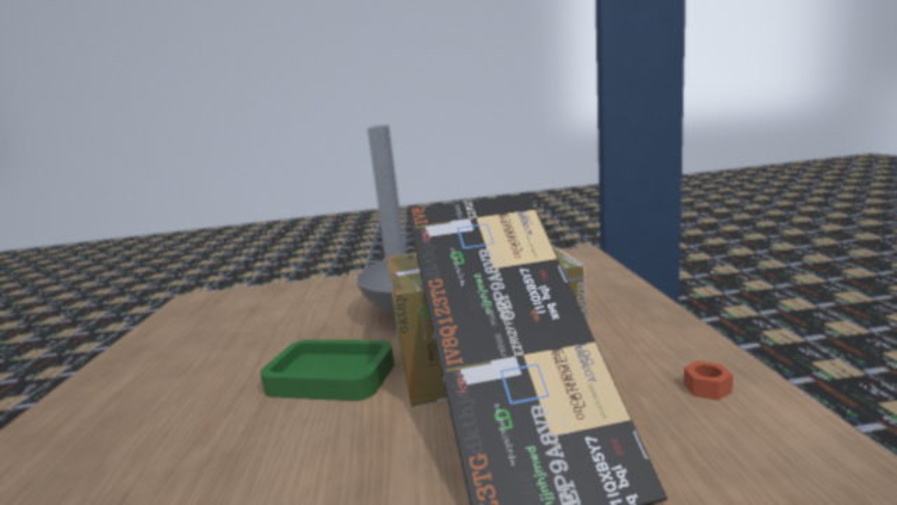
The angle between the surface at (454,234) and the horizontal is 34°.
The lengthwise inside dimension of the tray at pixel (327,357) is 0.080 m.
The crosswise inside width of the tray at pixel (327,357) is 0.051 m.
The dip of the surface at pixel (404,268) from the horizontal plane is 0°.
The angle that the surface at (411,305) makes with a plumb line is 0°.
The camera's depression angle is 15°.
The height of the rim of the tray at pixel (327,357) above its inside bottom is 0.011 m.
